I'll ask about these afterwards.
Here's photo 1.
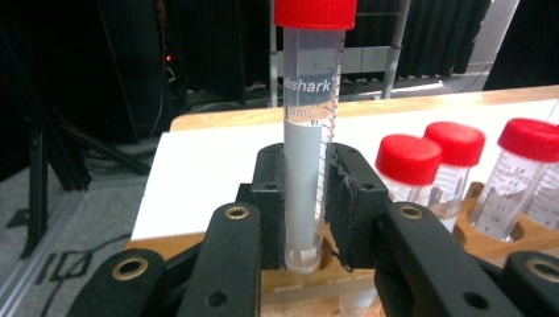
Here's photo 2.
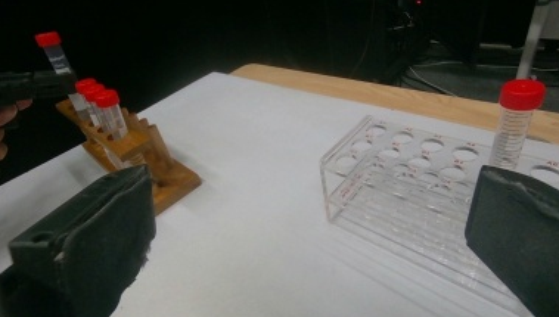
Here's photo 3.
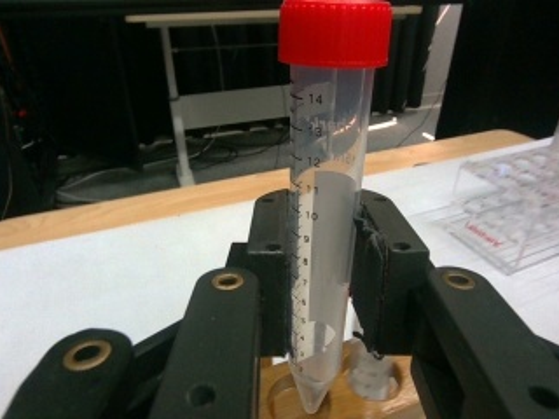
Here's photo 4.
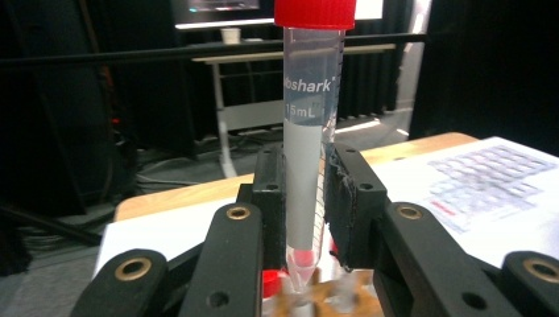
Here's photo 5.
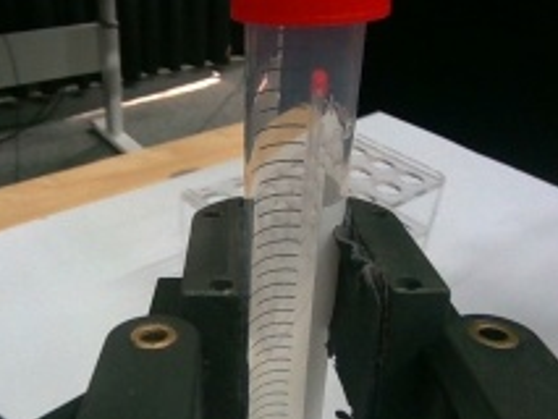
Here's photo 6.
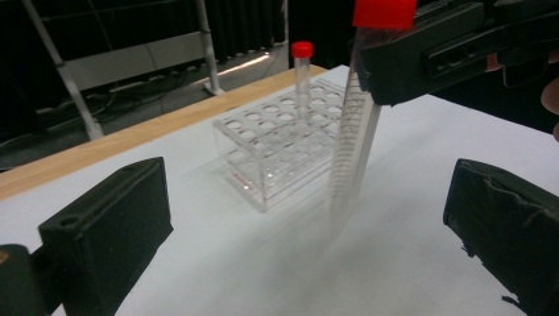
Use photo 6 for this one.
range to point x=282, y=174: 0.327 m
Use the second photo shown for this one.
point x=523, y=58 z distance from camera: 1.381 m
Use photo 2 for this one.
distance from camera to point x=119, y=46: 1.069 m
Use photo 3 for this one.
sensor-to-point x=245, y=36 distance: 1.920 m
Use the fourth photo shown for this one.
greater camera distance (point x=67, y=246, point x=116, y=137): Point x=116, y=137
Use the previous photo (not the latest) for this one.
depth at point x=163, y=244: 0.408 m
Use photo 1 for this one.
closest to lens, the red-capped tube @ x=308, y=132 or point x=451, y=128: The red-capped tube @ x=308, y=132
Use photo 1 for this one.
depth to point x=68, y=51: 1.069 m
